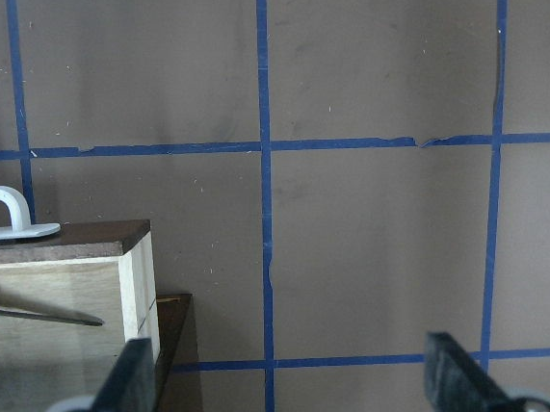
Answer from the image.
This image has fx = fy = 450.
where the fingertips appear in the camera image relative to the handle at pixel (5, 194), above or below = below
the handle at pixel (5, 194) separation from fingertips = 273mm
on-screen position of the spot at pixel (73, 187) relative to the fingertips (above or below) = above
